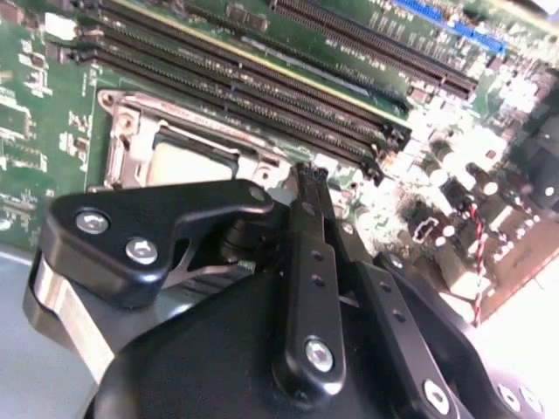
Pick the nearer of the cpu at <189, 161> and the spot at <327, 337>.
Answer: the spot at <327, 337>
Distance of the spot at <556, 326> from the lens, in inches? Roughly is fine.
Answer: 9 inches
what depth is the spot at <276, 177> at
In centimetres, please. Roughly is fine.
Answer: 17 centimetres
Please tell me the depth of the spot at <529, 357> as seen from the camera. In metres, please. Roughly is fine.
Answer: 0.24 metres
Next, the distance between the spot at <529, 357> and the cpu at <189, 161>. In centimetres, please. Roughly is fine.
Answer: 26 centimetres
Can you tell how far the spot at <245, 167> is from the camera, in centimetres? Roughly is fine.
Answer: 17 centimetres
